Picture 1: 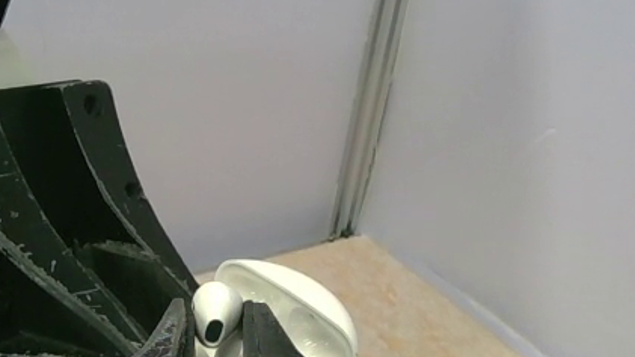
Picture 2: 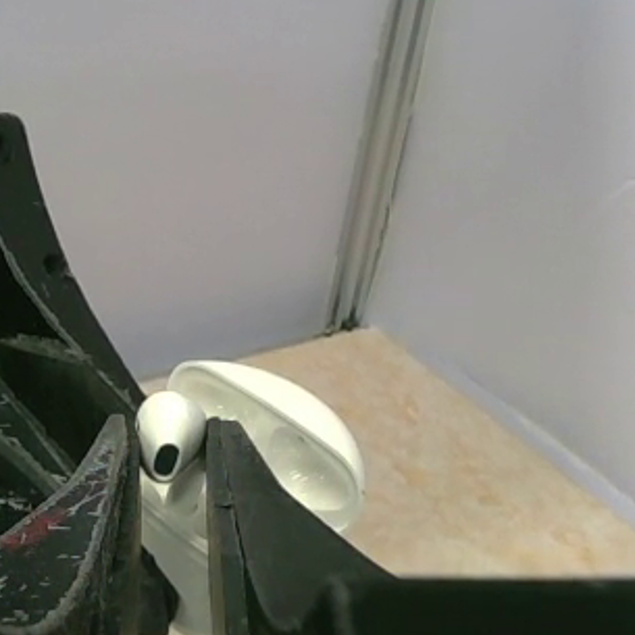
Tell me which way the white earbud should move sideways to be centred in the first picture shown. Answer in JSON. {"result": "right"}
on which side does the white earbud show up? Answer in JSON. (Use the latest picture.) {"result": "left"}
